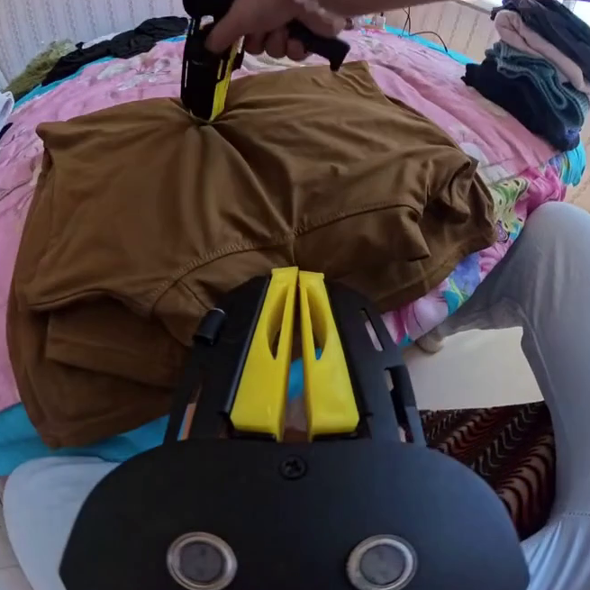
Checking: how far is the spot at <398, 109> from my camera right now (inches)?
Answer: Looks like 10.3 in.
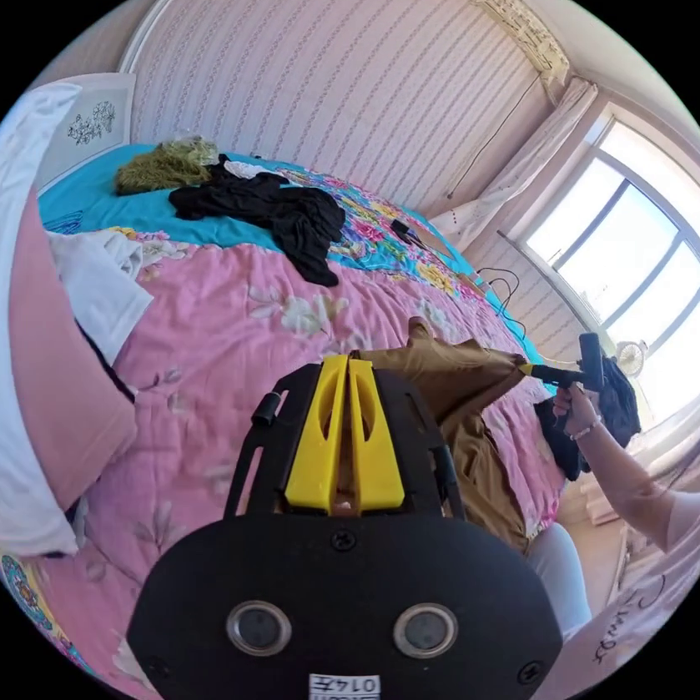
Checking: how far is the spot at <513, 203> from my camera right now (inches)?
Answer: Looks like 63.6 in.
